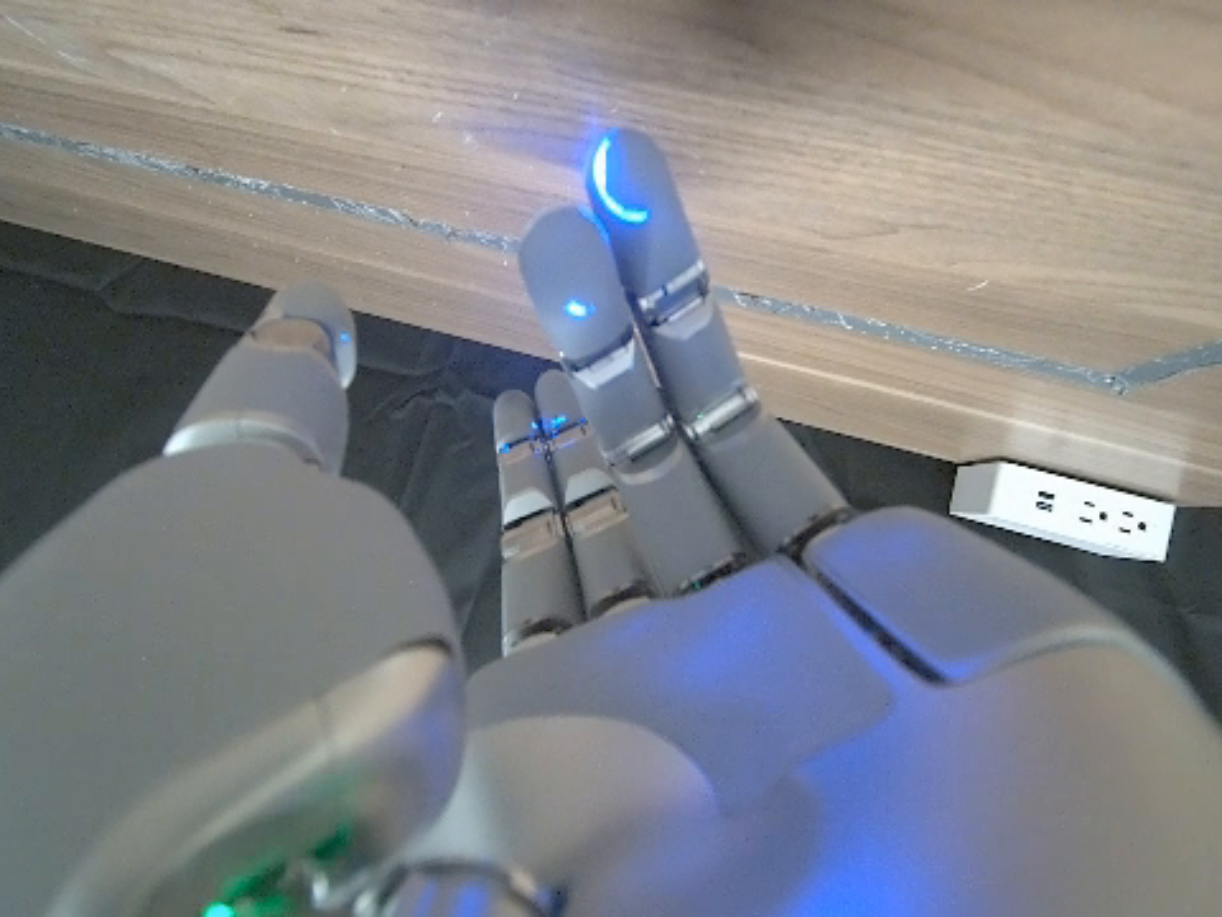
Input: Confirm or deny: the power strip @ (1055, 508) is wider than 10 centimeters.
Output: no
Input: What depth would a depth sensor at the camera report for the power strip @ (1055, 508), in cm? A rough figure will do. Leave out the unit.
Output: 46
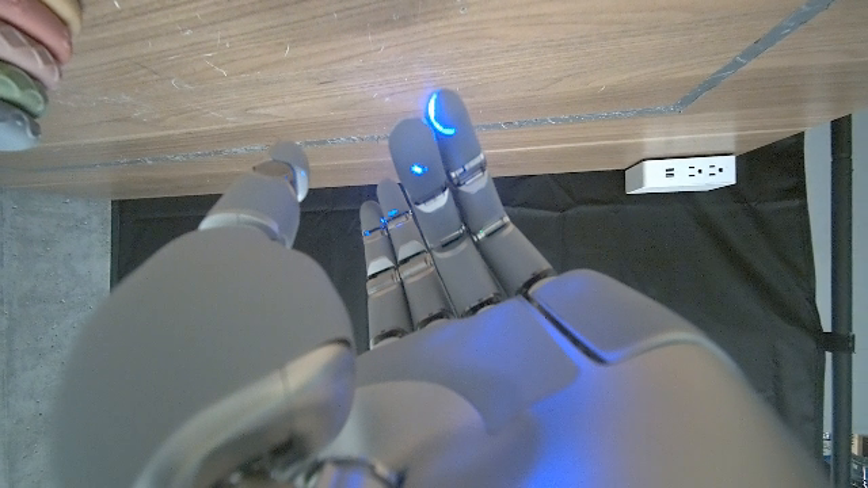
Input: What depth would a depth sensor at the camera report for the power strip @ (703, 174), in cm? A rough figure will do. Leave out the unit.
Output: 50
